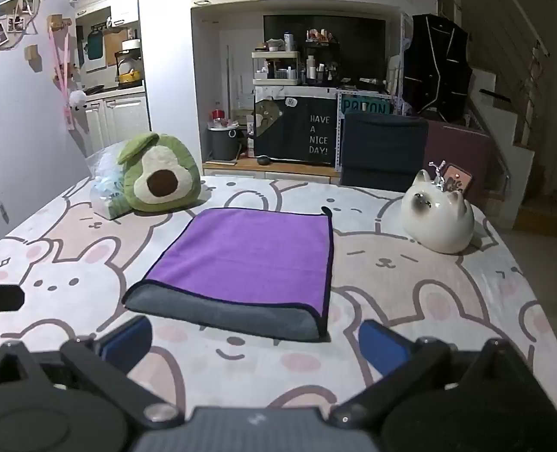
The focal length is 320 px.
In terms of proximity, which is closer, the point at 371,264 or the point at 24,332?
the point at 24,332

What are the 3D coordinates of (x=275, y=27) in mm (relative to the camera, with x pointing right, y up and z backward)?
(5, 1603, -2226)

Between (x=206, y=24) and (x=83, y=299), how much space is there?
7.908 feet

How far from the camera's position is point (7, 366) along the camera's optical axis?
0.192ft

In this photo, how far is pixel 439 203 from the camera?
55.3 centimetres

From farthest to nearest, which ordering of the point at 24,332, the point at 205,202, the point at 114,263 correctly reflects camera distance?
the point at 205,202 → the point at 114,263 → the point at 24,332

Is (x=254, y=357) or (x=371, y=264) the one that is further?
(x=371, y=264)

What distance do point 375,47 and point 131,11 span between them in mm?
1927

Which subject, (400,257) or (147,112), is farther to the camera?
(147,112)

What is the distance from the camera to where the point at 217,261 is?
53.8cm

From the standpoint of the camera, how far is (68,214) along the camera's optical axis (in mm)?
708

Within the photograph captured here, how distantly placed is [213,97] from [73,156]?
1535 mm

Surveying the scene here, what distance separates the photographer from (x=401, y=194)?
79.9 centimetres

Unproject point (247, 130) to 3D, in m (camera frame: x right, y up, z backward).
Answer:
(-0.245, 0.787, -2.555)

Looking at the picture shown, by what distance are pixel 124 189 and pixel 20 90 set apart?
76.3cm

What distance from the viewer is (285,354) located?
0.38 meters

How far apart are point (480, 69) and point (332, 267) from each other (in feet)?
6.82

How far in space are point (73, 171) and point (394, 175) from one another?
145.5 cm

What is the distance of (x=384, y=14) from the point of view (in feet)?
6.24

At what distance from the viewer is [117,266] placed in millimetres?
526

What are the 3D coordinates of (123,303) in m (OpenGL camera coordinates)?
(-0.232, -0.115, -0.433)

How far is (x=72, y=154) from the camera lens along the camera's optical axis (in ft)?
3.89

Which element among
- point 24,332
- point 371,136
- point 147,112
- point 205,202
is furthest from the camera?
point 147,112
